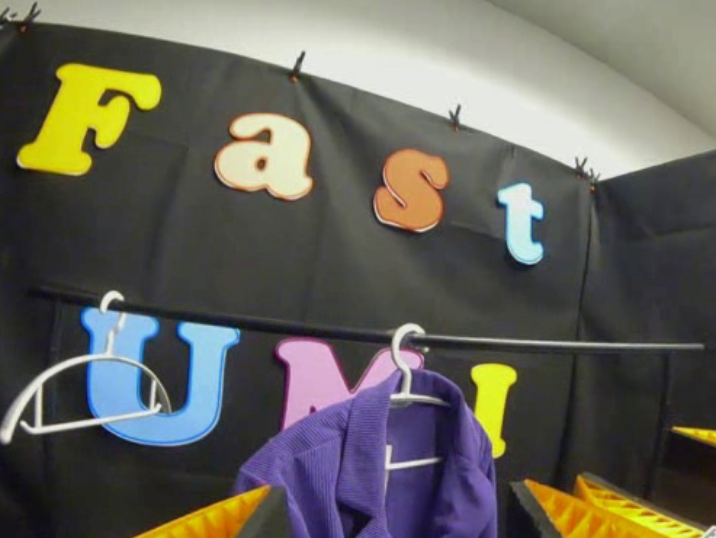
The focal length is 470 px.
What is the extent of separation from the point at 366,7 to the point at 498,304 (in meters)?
1.55

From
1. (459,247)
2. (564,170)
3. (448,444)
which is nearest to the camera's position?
(448,444)

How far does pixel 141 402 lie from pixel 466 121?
4.164ft

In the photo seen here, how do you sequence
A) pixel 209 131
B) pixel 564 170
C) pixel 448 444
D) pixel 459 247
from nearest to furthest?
1. pixel 448 444
2. pixel 209 131
3. pixel 459 247
4. pixel 564 170

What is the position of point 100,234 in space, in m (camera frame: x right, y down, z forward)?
(-0.539, -0.081, 0.864)

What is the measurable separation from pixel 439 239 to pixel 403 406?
2.347ft

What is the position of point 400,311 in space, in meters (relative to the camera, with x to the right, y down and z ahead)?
(0.098, 0.114, 1.083)

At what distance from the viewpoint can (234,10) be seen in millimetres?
1489

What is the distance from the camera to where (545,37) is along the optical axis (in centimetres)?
211.2

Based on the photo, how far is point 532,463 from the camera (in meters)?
1.12

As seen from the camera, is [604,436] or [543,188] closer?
[604,436]

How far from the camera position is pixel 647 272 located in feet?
3.54

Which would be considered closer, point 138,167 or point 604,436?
point 138,167

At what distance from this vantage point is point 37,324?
30.58 inches

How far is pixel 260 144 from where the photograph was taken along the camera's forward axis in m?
1.06

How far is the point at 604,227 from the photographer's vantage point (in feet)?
4.38

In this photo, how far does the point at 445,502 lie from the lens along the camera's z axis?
0.51 m

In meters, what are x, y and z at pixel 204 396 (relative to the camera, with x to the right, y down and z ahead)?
(-0.316, 0.289, 0.874)

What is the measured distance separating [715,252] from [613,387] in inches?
20.68

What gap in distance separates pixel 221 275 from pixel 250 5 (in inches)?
52.27

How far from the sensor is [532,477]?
110.3cm

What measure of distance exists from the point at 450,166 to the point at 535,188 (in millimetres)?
314

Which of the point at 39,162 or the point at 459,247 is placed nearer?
the point at 39,162
